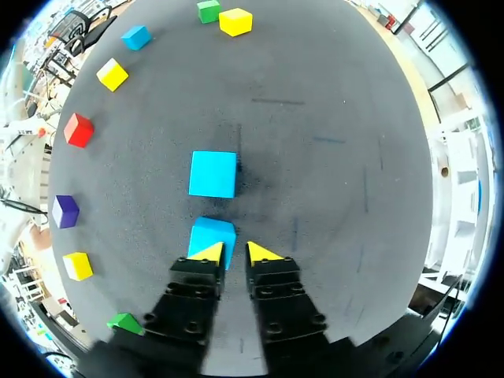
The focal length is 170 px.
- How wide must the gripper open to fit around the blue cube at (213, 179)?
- around 2.9 centimetres
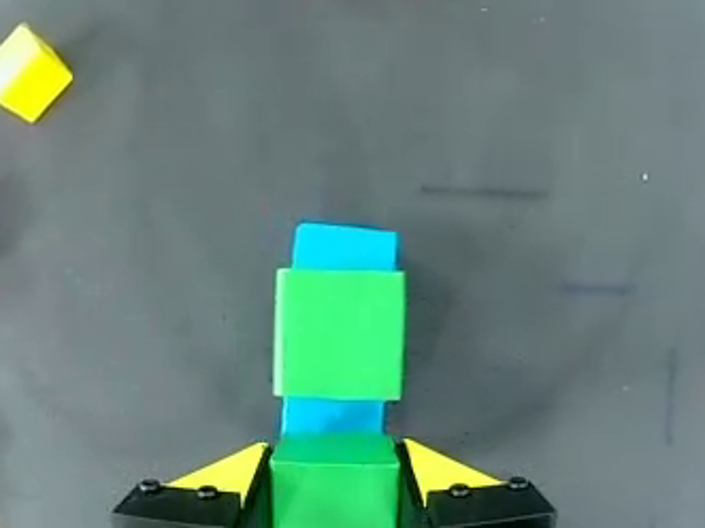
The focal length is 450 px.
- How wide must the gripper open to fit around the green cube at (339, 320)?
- around 2.9 centimetres
